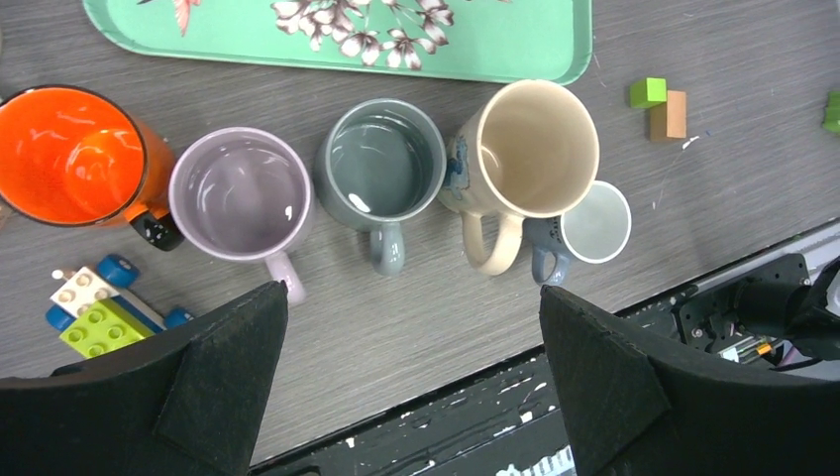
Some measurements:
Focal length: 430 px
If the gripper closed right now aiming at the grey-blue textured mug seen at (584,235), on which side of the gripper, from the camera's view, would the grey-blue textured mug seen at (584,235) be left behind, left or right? right
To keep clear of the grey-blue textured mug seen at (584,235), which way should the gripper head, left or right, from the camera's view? left
